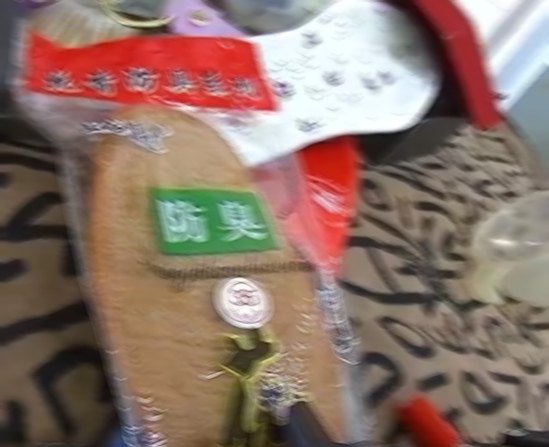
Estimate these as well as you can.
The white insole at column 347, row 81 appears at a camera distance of 29.2 cm.
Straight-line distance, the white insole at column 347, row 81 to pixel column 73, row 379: 19.6 cm.
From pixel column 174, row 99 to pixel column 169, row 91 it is 0.4 cm.
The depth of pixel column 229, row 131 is 21.8 cm.
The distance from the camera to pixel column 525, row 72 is 74.3 cm.
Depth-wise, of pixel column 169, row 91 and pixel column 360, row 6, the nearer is pixel column 169, row 91.
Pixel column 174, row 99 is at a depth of 21.0 cm.
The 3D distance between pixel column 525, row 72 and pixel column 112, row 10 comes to 65.4 cm.
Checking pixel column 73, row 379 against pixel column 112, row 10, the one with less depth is pixel column 73, row 379.
